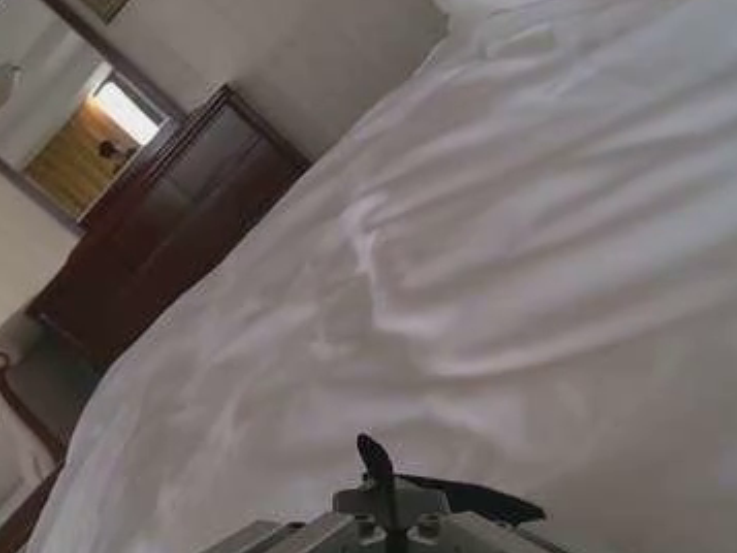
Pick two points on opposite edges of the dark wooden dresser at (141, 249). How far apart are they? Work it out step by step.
True size ≈ 113.7 cm
Opposite edges: (61, 334), (263, 122)
Apparent size = sqrt((263 - 61)^2 + (334 - 122)^2) = 293 px
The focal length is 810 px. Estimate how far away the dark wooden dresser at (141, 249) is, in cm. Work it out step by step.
Distance from the camera = focal length * true size / apparent size = 810 * 113.7 / 293 = 314.3 cm
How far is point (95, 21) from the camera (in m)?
3.235
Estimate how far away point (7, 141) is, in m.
3.319
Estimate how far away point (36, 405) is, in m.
2.981
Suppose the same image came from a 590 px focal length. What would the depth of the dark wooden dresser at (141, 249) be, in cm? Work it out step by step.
Distance from the camera = focal length * true size / apparent size = 590 * 113.7 / 293 = 229.0 cm
